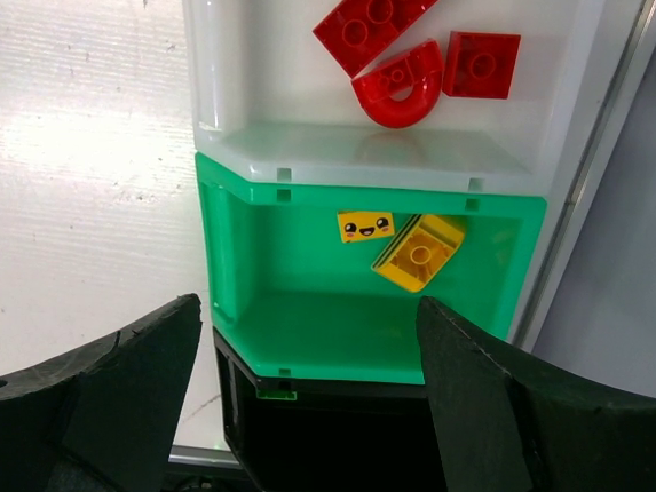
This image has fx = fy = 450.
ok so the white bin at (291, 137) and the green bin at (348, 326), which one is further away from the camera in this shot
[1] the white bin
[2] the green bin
2
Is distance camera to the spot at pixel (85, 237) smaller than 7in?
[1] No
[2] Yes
1
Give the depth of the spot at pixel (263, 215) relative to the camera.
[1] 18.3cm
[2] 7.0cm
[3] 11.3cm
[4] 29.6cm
4
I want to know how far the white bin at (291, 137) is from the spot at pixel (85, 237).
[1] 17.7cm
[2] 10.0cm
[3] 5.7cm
1
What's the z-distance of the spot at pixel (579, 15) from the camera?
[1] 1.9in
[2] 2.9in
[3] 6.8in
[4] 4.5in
3
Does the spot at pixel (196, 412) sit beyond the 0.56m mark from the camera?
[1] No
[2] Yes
1
